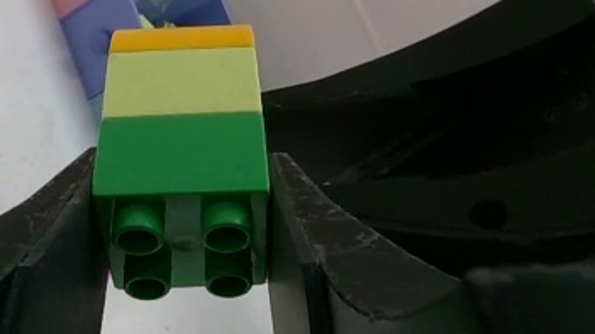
Estimate depth: the pale yellow-green brick located at <178, 82>.
A. 3.3 centimetres
B. 8.6 centimetres
C. 5.3 centimetres
D. 13.9 centimetres
D. 13.9 centimetres
How long is it, the pale yellow-green brick located at <178, 82>?
A. 6.1 centimetres
B. 3.2 centimetres
B. 3.2 centimetres
